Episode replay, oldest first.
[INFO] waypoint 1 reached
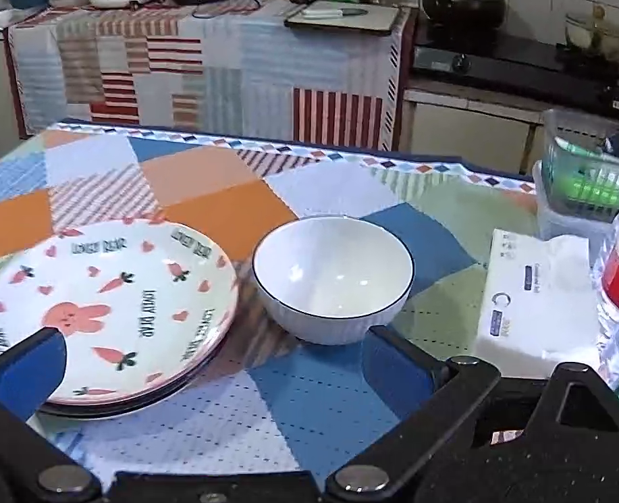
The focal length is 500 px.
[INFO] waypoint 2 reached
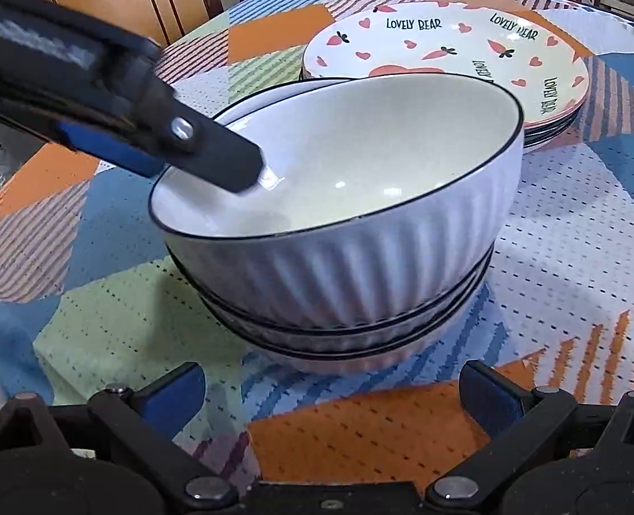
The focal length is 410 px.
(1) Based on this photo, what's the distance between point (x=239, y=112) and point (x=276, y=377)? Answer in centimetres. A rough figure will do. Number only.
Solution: 12
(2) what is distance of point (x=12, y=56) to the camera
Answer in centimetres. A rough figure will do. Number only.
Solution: 7
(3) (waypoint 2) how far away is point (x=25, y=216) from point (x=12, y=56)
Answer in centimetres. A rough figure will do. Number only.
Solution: 30
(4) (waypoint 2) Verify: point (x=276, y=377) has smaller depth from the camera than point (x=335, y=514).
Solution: no
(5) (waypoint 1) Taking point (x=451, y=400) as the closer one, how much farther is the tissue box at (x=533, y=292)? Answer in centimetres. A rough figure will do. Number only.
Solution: 26
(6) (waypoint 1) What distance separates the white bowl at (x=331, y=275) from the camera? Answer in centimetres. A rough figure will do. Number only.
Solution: 40
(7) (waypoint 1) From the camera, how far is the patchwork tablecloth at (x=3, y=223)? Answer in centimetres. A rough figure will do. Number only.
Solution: 49
